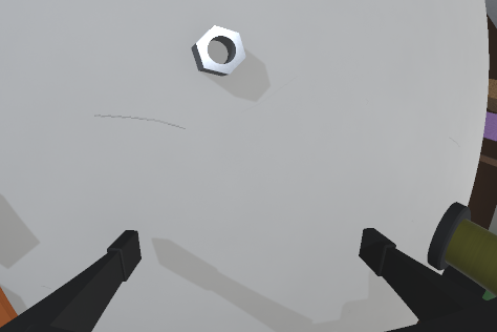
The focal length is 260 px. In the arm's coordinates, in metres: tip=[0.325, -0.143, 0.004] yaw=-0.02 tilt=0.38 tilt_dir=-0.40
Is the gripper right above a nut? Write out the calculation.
Nut: at (228, 42)
Where the gripper would land: (231, 220)
Gap right in the image: about -0.004 m
Gap up in the image: about 0.087 m
Image right, in the arm's axes = (cos(yaw), sin(yaw)) = (cos(-0.02), sin(-0.02)) = (1.000, -0.020)
Image up, in the arm's axes = (-sin(yaw), cos(yaw)) = (0.020, 1.000)
Move = gap right * image right + gap up * image up = -0.004 * (1.000, -0.020) + 0.087 * (0.020, 1.000) = (-0.002, 0.087) m
New position = tip + move = (0.325, -0.143) + (-0.002, 0.087) = (0.323, -0.056) m
Length of the move = sqrt((-0.002)^2 + 0.087^2) = 0.087 m
Lined up (within 0.02 m)? 0.087 >= 0.02, so no
